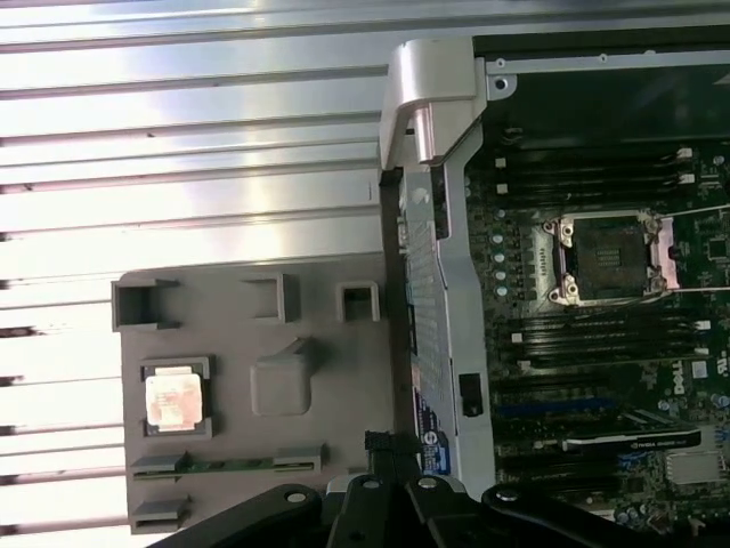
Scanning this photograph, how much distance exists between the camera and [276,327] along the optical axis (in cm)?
36.7

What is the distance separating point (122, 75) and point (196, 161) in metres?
0.10

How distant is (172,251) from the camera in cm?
37.3

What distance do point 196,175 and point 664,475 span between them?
0.45 metres

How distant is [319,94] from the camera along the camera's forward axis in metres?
0.38

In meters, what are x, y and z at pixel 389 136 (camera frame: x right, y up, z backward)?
(0.015, 0.084, -0.265)

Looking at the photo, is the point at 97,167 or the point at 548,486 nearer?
the point at 548,486

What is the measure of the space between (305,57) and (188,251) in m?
0.19

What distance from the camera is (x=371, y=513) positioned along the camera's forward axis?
9.6 centimetres

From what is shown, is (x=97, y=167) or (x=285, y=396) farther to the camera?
(x=97, y=167)

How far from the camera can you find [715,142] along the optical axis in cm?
36.8

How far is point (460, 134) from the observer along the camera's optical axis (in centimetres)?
21.3

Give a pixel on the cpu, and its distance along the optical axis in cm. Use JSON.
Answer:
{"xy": [173, 402], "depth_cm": 34.8}

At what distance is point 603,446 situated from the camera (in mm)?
287

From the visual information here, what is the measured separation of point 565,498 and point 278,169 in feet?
1.15

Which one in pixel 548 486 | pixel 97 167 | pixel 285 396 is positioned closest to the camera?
pixel 285 396

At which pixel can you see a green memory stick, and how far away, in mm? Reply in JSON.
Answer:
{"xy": [222, 465], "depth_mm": 355}

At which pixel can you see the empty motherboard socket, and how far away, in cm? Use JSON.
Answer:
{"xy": [605, 257], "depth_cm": 36.1}

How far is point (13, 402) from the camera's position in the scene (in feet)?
1.20

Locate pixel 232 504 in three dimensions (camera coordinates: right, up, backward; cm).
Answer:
(-10.7, -18.1, -36.0)
